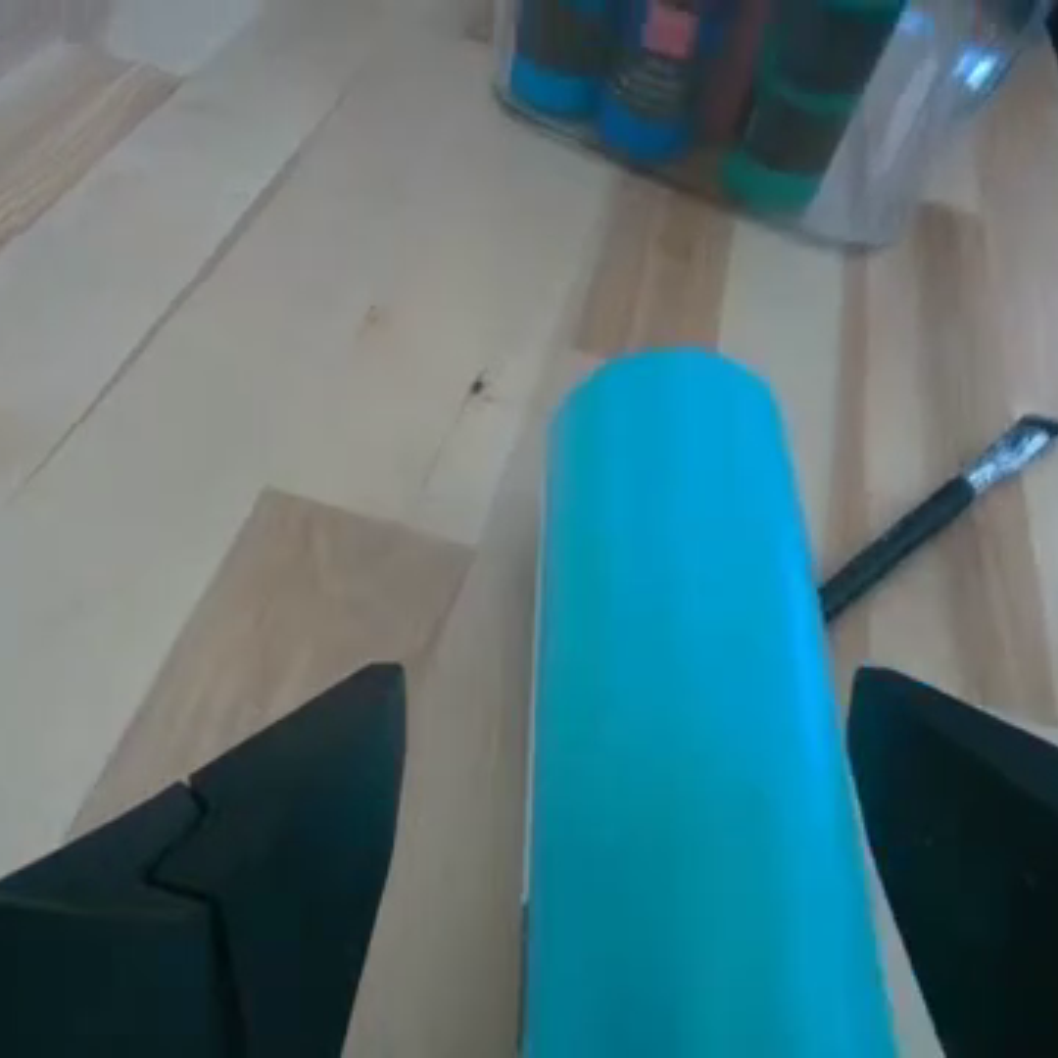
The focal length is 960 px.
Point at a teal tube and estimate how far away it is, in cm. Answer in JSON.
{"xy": [700, 927], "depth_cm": 11.6}
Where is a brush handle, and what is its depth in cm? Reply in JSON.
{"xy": [850, 583], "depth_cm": 21.5}
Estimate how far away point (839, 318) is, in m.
0.287
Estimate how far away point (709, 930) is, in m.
0.116
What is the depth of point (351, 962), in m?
0.085
